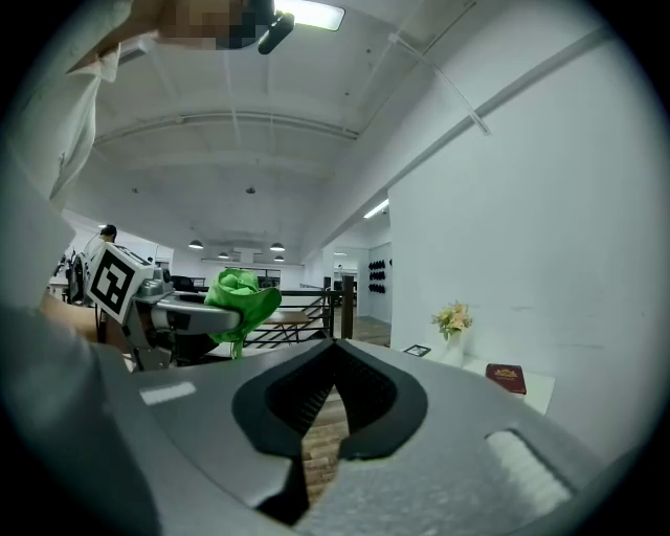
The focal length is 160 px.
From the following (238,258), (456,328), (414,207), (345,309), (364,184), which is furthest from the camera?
(238,258)

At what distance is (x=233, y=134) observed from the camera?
1939mm

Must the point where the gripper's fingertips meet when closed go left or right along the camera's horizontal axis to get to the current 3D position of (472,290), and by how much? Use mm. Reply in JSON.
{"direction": "right", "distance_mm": 750}

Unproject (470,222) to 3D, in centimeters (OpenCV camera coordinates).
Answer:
(75.9, -23.1, 72.0)

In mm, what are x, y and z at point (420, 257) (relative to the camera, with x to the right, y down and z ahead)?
(627, -47, 1094)

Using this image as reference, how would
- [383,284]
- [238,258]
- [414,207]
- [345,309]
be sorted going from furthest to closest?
[238,258]
[383,284]
[345,309]
[414,207]

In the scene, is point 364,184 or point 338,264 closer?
point 364,184

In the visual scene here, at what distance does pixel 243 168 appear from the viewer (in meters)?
2.80

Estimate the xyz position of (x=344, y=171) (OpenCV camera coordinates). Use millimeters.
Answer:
(156, -1610, 2533)

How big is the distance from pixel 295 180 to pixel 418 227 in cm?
324.1

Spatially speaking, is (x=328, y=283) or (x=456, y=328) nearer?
(x=456, y=328)

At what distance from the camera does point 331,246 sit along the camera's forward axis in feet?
14.91

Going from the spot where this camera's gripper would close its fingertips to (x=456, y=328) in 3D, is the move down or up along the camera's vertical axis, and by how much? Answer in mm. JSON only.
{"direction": "down", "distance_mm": 230}

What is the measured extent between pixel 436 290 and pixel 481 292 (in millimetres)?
307

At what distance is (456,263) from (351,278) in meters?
1.84

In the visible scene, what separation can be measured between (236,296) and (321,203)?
4192 millimetres

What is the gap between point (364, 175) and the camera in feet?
6.10

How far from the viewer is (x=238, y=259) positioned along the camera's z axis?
5.51m

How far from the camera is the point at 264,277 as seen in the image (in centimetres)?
538.0

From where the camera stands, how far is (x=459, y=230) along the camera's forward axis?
31.29 inches

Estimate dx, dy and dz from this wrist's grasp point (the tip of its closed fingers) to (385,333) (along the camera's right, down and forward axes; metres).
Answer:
(1.209, 1.643, 3.439)

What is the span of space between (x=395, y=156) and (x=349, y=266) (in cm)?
445.8

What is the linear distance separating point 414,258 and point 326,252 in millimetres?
3459

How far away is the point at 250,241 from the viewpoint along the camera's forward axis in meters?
5.47

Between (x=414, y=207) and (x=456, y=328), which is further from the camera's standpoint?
(x=414, y=207)

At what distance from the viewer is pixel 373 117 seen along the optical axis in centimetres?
161.4

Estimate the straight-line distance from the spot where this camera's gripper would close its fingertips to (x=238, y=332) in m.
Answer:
0.12
